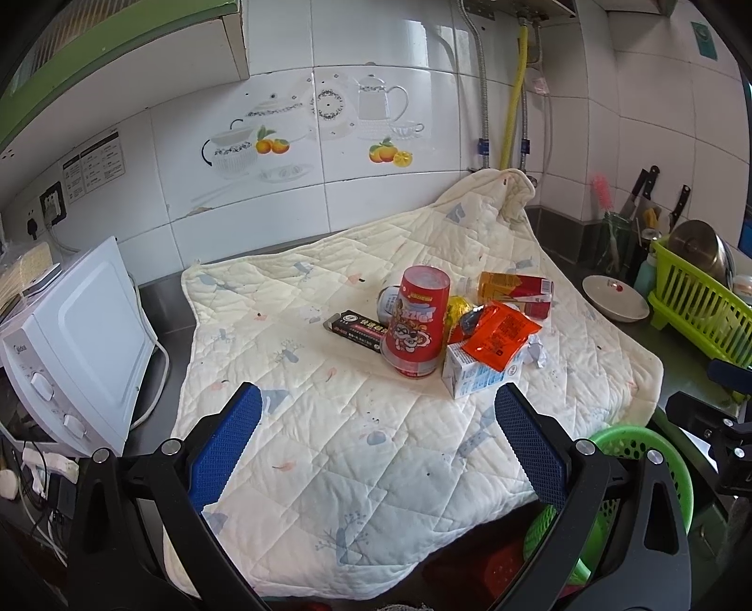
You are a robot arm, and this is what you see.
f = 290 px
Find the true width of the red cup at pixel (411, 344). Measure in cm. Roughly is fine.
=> About 6 cm
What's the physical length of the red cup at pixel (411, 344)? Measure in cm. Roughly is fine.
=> About 15 cm
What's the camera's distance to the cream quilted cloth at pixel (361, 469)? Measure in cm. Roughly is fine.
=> About 28 cm
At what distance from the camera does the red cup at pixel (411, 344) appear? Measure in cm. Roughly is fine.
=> About 35 cm
